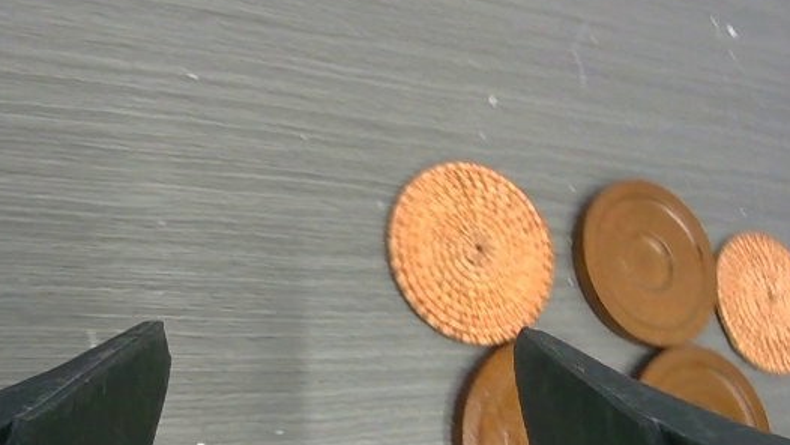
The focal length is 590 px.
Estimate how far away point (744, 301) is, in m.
0.398
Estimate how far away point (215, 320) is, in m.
0.281
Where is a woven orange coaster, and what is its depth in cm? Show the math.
Position in the image: (470, 244)
Endpoints: (405, 188), (535, 319)
Apparent span = √((535 - 405)² + (319 - 188)²) = 185 px
True span ≈ 10.6 cm
Depth = focal length × true span / apparent span = 590 × 10.6 / 185 = 33.8 cm
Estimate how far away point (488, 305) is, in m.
0.328
